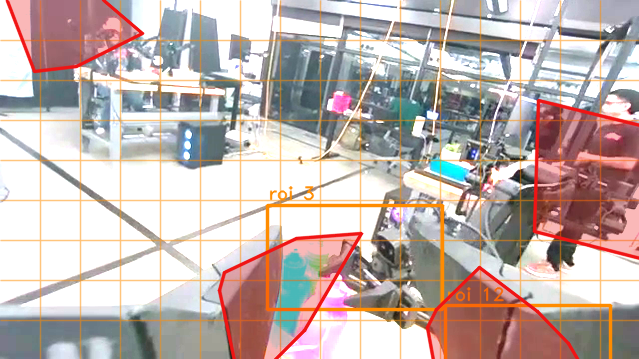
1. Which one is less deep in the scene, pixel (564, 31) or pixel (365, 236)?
pixel (365, 236)
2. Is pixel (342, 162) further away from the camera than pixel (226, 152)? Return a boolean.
true
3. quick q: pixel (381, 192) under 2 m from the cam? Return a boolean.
false
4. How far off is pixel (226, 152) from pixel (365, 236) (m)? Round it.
2.4
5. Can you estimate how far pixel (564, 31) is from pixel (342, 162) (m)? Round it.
3.4
